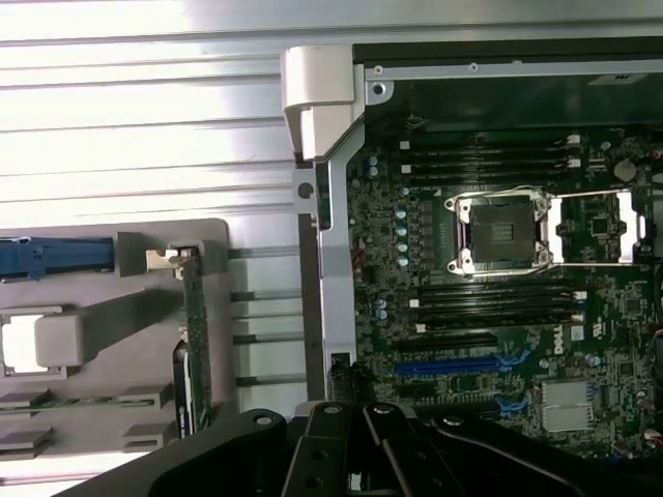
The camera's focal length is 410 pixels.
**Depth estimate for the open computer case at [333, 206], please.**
Roughly 22.4 cm from the viewpoint.

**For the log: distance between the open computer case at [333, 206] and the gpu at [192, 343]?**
I'd say 15.7 cm.

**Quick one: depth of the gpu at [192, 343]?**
I'd say 29.9 cm.

